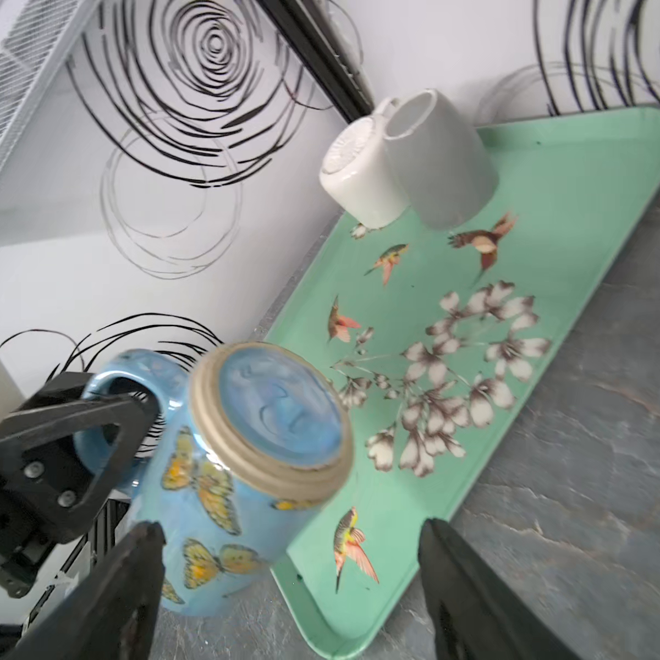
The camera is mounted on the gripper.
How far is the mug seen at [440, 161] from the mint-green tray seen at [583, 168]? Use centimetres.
11.0
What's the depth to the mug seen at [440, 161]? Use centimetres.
32.7
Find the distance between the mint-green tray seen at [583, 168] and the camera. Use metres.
0.299
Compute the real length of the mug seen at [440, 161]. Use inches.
4.7
